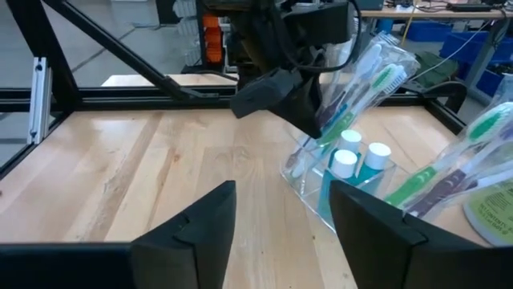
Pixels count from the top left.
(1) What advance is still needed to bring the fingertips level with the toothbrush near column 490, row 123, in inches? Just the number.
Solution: 2.4
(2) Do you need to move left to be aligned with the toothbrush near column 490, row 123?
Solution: no
